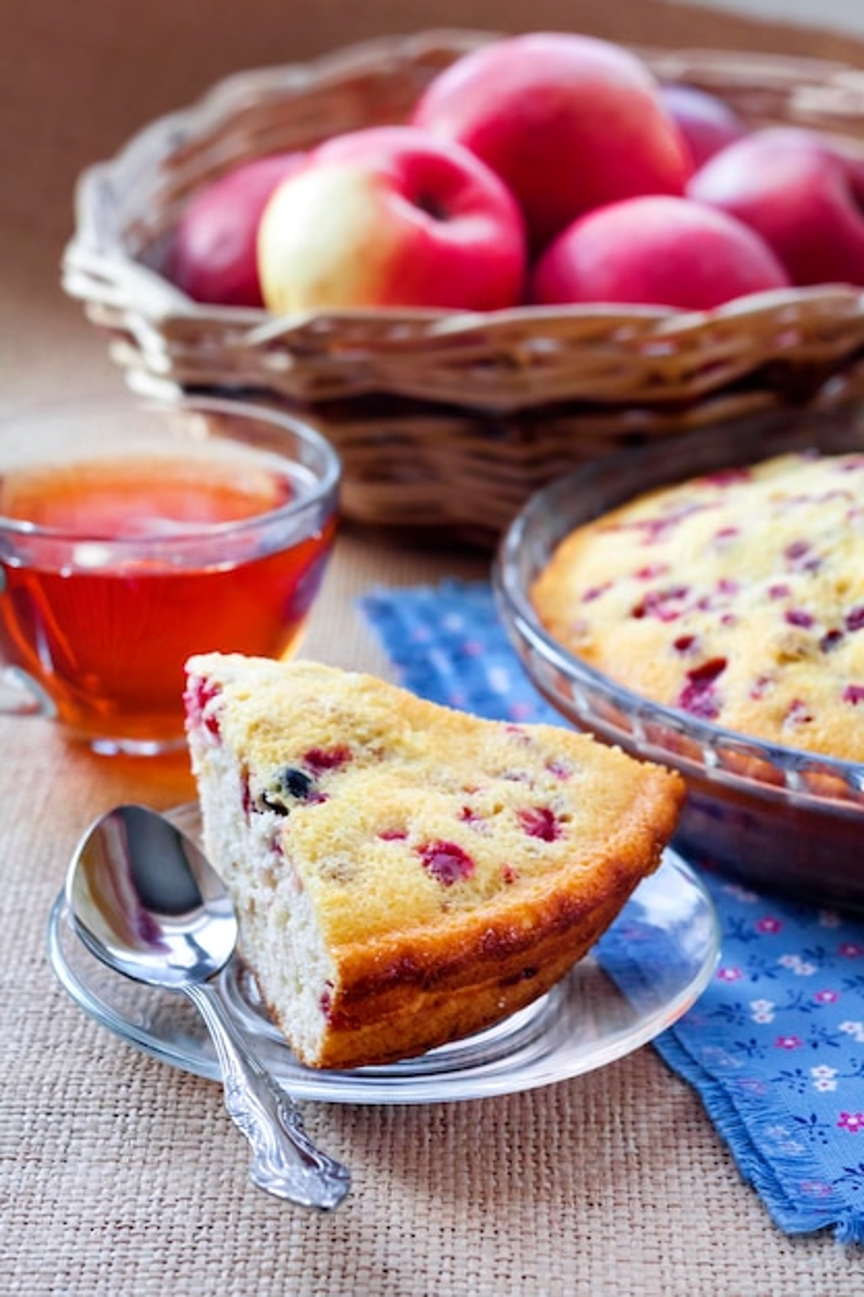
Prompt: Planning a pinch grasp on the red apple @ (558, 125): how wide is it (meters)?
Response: It's about 0.084m across.

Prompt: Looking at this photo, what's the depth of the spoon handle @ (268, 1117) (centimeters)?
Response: About 49.6cm from the camera.

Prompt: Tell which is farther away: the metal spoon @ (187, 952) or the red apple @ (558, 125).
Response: That would be the red apple.

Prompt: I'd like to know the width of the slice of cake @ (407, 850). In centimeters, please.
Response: Looks like 9.1cm.

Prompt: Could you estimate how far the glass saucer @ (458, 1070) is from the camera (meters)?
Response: Somewhere near 0.526m.

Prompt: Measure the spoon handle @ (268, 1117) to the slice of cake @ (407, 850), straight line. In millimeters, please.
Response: It comes to 64mm.

